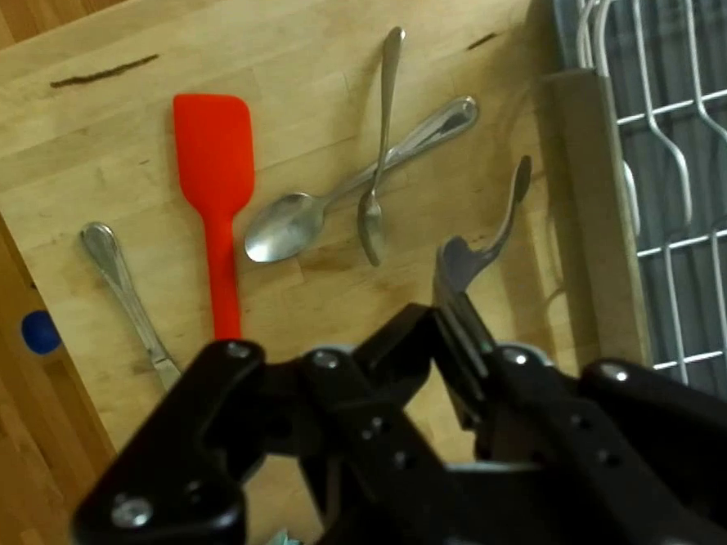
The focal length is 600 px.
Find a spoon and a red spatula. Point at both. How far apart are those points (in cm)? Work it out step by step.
Spoon: at (371, 219), depth: about 44.8 cm
Red spatula: at (211, 117), depth: about 43.0 cm
Difference in the image plane: about 13.7 cm
Depth difference = 44.8 - 43.0 = 1.8 cm
Straight-line distance = sqrt(difference in the image plane^2 + depth difference^2) = sqrt(13.7^2 + 1.8^2) = 13.8 cm
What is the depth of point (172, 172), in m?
0.45
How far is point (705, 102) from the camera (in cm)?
37.3
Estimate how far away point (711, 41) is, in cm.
36.3
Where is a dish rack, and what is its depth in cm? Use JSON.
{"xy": [702, 43], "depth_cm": 36.4}
